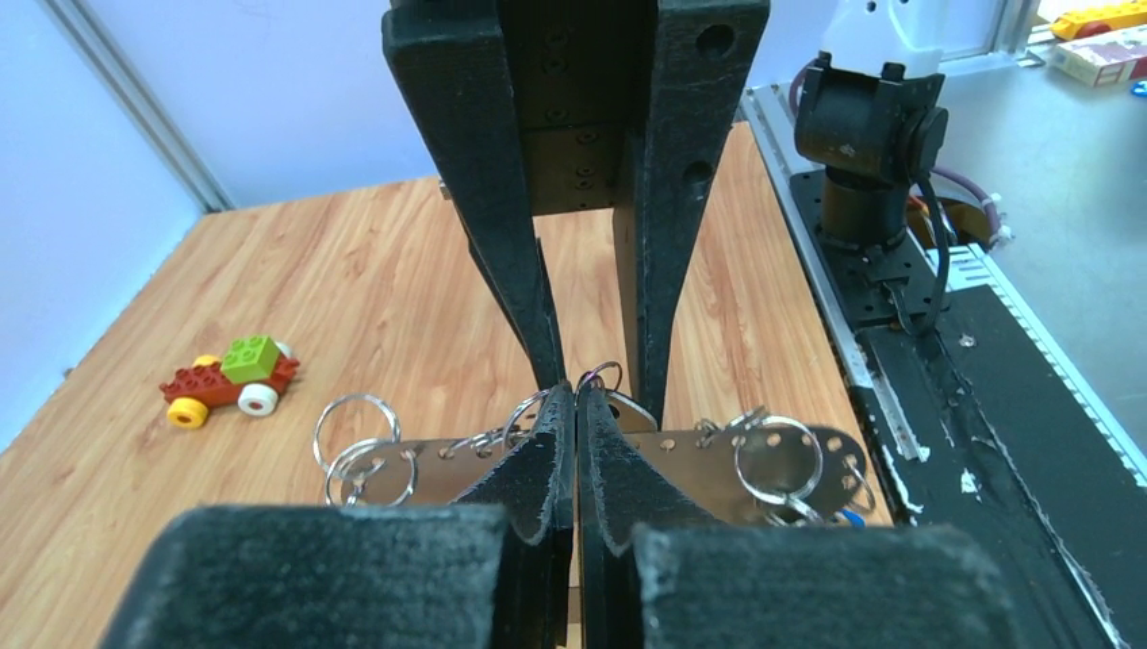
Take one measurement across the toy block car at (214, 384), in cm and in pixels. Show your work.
True size ≈ 11.2 cm
Edge pixels: (164, 395), (296, 368)
Size in pixels = √((296 − 164)² + (395 − 368)²) = 135 px
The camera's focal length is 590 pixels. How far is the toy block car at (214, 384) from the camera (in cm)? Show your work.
Depth = focal length × true size ÷ size in pixels = 590 × 11.2 ÷ 135 = 48.9 cm
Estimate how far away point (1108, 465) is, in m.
0.316
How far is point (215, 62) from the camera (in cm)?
69.5
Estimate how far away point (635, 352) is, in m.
0.167
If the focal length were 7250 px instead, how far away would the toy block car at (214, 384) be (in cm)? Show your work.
Depth = focal length × true size ÷ size in pixels = 7250 × 11.2 ÷ 135 = 601.5 cm
